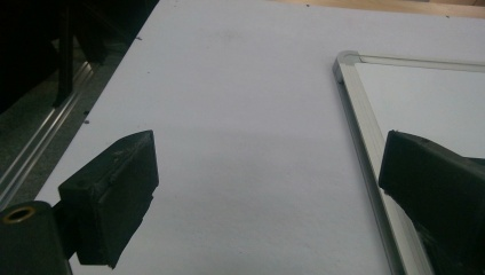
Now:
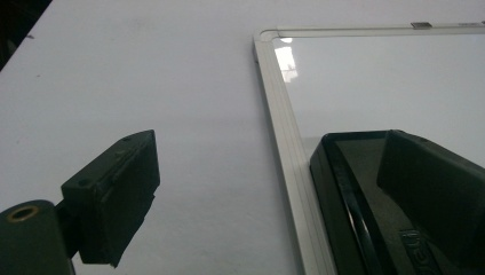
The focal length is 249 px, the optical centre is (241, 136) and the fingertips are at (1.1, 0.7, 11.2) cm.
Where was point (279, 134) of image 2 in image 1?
[371, 152]
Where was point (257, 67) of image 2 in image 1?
[342, 87]
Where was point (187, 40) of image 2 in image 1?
[273, 55]
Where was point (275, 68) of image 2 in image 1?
[360, 90]
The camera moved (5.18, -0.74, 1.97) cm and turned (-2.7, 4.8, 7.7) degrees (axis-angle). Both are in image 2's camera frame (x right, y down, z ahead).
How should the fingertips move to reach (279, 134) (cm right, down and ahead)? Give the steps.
In image 1: (371, 152)
Lens distortion: small
Corrected for the turn = (371, 152) rotated by (2.7, -4.8, -7.7) degrees = (346, 124)
Disparity in x = 346 - 279 = 67 px
Pixels from centre = 346 - 241 = 105 px
Depth = (focal length * move right - pixels from centre * move ahead) / disparity = (249 * 5.18 - 105 * 1.97) / 67 = (1289.82 - 206.85) / 67 = 1082.97 / 67 = 16.2 cm
Right of the camera = (x - centre x) * depth / focal length = (279 - 241) * 16.2 / 249 = 2.5 cm
Down from the camera = (y - centre y) * depth / focal length = (134 - 136) * 16.2 / 249 = -0.1 cm
From the fingertips = (right, down, depth) - fingertips = (2.5, -0.1, 16.2) - (1.1, 0.7, 11.2) = (1.4, -0.8, 5.0) cm
Between the fingers? no
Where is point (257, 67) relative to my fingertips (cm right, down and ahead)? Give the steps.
In image 1: (342, 87)
Lens distortion: small
Corrected for the turn = (342, 87) rotated by (2.7, -4.8, -7.7) degrees = (311, 65)
Disparity in x = 311 - 257 = 54 px
Pixels from centre = 311 - 241 = 70 px
Depth = (focal length * move right - pixels from centre * move ahead) / disparity = (249 * 5.18 - 70 * 1.97) / 54 = (1289.82 - 137.9) / 54 = 1151.92 / 54 = 21.3 cm
Right of the camera = (x - centre x) * depth / focal length = (257 - 241) * 21.3 / 249 = 1.4 cm
Down from the camera = (y - centre y) * depth / focal length = (67 - 136) * 21.3 / 249 = -5.9 cm
From the fingertips = (right, down, depth) - fingertips = (1.4, -5.9, 21.3) - (1.1, 0.7, 11.2) = (0.3, -6.6, 10.1) cm
Between the fingers? no
